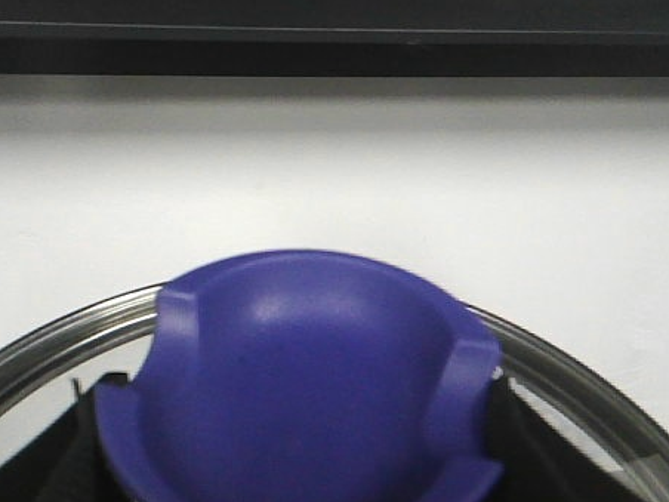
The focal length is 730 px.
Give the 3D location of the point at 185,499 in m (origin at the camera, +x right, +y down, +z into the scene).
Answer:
(-0.018, 0.030, 0.091)

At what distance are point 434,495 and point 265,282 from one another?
4.8 centimetres

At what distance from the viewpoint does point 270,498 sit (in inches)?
4.06

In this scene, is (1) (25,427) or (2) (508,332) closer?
(1) (25,427)

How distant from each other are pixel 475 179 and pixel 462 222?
1.10 inches

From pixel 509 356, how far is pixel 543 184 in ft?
0.975

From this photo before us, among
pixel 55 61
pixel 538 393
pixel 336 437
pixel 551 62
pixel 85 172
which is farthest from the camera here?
pixel 85 172

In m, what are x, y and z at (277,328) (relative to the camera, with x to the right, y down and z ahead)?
(-0.010, 0.013, 0.126)

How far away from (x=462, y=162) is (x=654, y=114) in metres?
0.123

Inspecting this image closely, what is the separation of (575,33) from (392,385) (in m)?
0.289

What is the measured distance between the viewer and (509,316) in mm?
486

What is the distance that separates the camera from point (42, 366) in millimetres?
166

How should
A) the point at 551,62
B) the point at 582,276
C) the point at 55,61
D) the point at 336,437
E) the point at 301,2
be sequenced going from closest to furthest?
1. the point at 336,437
2. the point at 55,61
3. the point at 301,2
4. the point at 551,62
5. the point at 582,276

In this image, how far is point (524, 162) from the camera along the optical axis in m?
0.447

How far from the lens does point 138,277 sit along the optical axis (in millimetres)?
423

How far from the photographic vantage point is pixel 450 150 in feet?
1.423

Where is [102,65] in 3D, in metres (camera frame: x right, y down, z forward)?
(-0.101, -0.081, 0.312)

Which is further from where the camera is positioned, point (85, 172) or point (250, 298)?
point (85, 172)

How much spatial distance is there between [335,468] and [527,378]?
8.8 centimetres

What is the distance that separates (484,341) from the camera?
118 mm

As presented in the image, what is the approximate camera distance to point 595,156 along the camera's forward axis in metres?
0.455

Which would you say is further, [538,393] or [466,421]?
[538,393]

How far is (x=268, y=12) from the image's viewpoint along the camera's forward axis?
0.322 m
